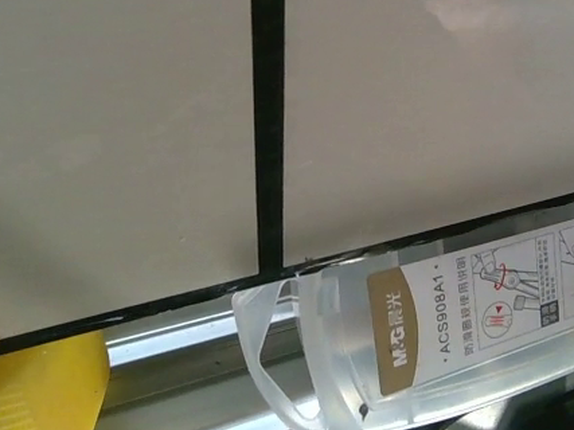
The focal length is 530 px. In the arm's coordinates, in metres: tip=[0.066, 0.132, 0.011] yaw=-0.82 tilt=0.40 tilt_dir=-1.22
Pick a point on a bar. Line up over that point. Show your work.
Bar: at (502, 305)
Where the gripper would land: (345, 332)
Gap right in the picture ≈ 0.034 m
Gap up in the picture ≈ -0.007 m (measured parallel to the ground, though from here the point appears above the landing spot)
Picture right, in the arm's axes = (cos(yaw), sin(yaw)) = (cos(-0.82), sin(-0.82)) = (0.682, -0.731)
Picture up, in the arm's axes = (-sin(yaw), cos(yaw)) = (0.731, 0.682)
Move = gap right × picture right + gap up × picture up = 0.034 × (0.682, -0.731) + (-0.007) × (0.731, 0.682) = (0.018, -0.030) m
Target = tip + move = (0.066, 0.132) + (0.018, -0.030) = (0.084, 0.102) m
Length of the move = √(0.018² + (-0.030)²) = 0.035 m
Lined up to begin with (within 0.02 m)? 0.035 ≥ 0.02, so no
